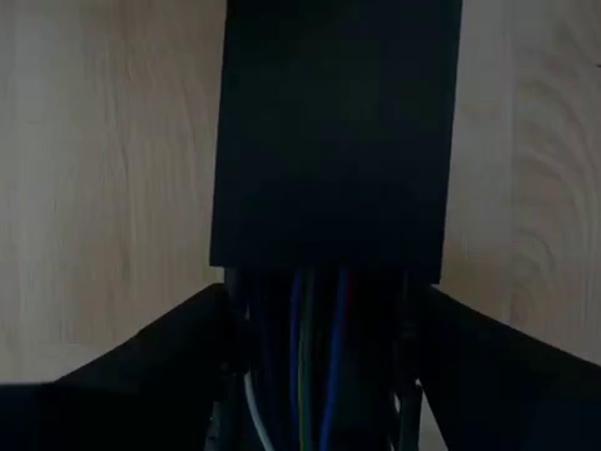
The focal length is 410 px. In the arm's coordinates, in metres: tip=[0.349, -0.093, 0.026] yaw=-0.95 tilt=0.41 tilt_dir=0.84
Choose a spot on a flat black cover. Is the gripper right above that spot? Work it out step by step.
Flat black cover: at (336, 125)
Going straight down, the gripper lands at: (320, 300)
Offset right in the image ≈ 0.004 m
Offset up in the image ≈ 0.041 m
Image right, in the arm's axes = (cos(yaw), sin(yaw)) = (cos(-0.95), sin(-0.95)) = (0.582, -0.813)
Image up, in the arm's axes = (-sin(yaw), cos(yaw)) = (0.813, 0.582)
Move = offset right × image right + offset up × image up = 0.004 × (0.582, -0.813) + 0.041 × (0.813, 0.582) = (0.036, 0.021) m
New position = tip + move = (0.349, -0.093) + (0.036, 0.021) = (0.385, -0.072) m
Distance to move = √(0.036² + 0.021²) = 0.042 m
Lined up (within 0.02 m)? 0.042 ≥ 0.02, so no
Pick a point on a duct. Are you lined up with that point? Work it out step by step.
Duct: at (236, 312)
Going straight down, the gripper lands at: (320, 300)
Offset right in the image ≈ -0.021 m
Offset up in the image ≈ -0.002 m
Image right, in the arm's axes = (cos(yaw), sin(yaw)) = (cos(-0.95), sin(-0.95)) = (0.582, -0.813)
Image up, in the arm's axes = (-sin(yaw), cos(yaw)) = (0.813, 0.582)
Move = offset right × image right + offset up × image up = -0.021 × (0.582, -0.813) + (-0.002) × (0.813, 0.582) = (-0.014, 0.016) m
New position = tip + move = (0.349, -0.093) + (-0.014, 0.016) = (0.335, -0.077) m
Distance to move = √((-0.014)² + 0.016²) = 0.021 m
Lined up (within 0.02 m)? 0.021 ≥ 0.02, so no
